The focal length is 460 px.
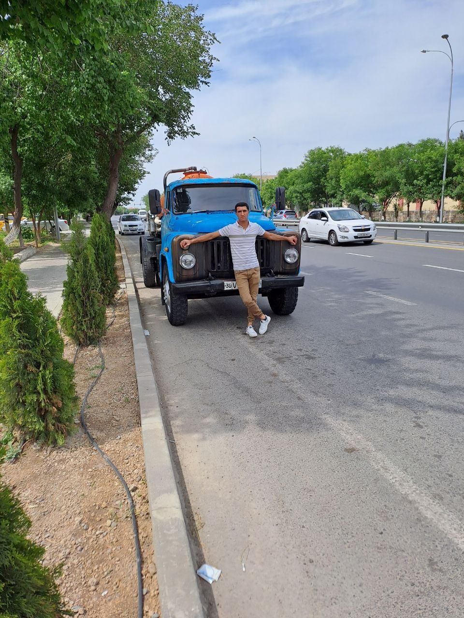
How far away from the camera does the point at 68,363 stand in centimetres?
377

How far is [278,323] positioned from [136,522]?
4953 millimetres

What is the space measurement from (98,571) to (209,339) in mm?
4341

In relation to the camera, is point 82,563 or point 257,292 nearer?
point 82,563

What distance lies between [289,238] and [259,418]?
12.1 ft

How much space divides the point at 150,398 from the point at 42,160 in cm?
1791

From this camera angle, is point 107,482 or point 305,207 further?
point 305,207

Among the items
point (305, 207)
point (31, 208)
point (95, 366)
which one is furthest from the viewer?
point (305, 207)

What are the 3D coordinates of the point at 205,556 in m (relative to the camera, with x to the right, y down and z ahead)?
(-0.15, 1.34, 2.48)

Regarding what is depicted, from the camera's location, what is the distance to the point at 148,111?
1825 centimetres

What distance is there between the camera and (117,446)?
11.6ft

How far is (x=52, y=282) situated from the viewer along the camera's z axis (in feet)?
42.5

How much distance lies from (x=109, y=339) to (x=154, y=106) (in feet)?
44.2

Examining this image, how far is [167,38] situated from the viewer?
670 inches

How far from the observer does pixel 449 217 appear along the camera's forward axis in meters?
51.7

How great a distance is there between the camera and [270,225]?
7.61 meters

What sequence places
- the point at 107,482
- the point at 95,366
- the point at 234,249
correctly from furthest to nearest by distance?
the point at 234,249 > the point at 95,366 > the point at 107,482

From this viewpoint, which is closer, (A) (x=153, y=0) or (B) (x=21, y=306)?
(B) (x=21, y=306)

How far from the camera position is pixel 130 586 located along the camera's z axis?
2244 millimetres

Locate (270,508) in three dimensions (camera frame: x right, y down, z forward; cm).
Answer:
(24, 124, 284)

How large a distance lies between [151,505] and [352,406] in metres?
2.17

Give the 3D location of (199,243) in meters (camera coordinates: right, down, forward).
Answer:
(-0.47, -0.95, 6.62)

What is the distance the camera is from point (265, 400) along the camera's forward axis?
4.38m
